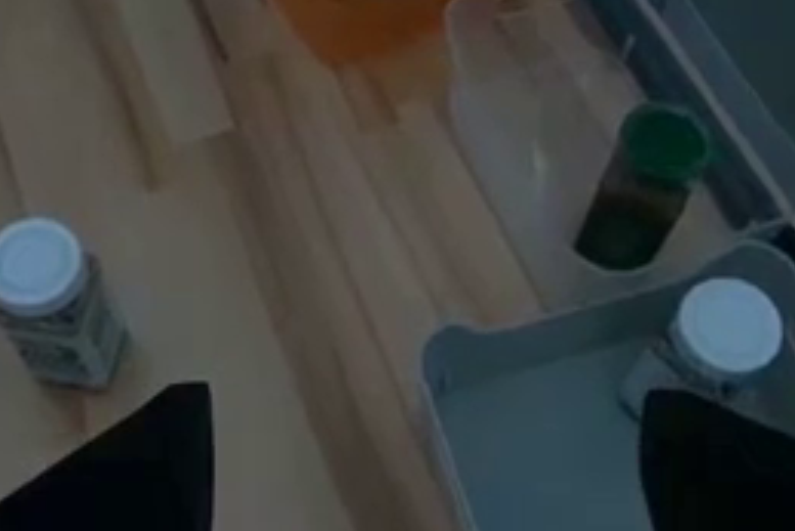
how wide would u say the green-lidded jar at column 658, row 161 is
Measure in m. Leave out the unit.
=> 0.04
The green-lidded jar at column 658, row 161 vs the orange bin at column 357, row 23, which is nearer the lens?
=> green-lidded jar
